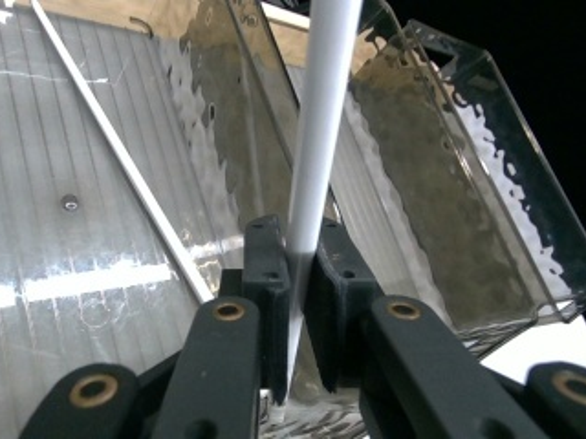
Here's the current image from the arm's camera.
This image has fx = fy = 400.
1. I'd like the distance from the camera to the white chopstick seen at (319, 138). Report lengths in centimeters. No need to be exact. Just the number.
8
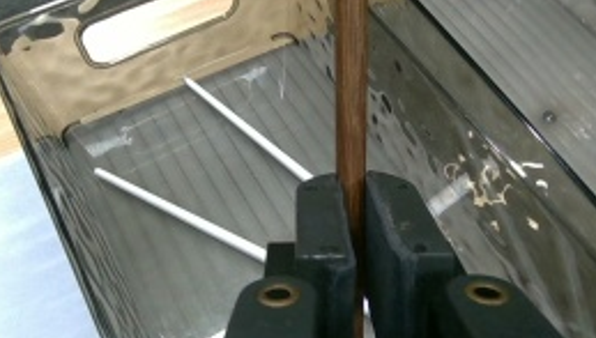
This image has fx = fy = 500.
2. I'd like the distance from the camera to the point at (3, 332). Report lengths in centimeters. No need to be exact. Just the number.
23
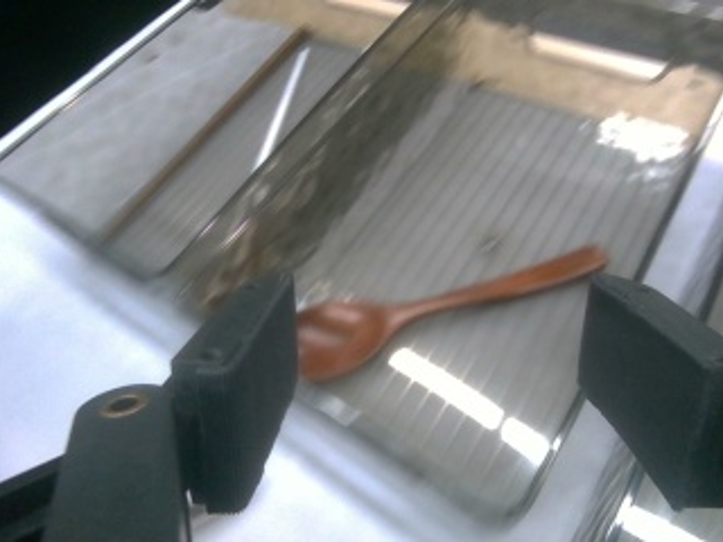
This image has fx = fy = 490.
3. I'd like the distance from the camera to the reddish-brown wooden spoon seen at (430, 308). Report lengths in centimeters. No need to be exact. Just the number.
25
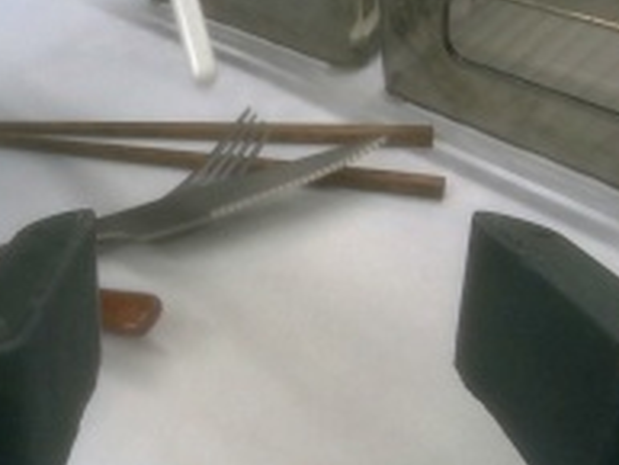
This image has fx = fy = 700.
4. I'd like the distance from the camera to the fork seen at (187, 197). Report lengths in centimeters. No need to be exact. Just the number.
26
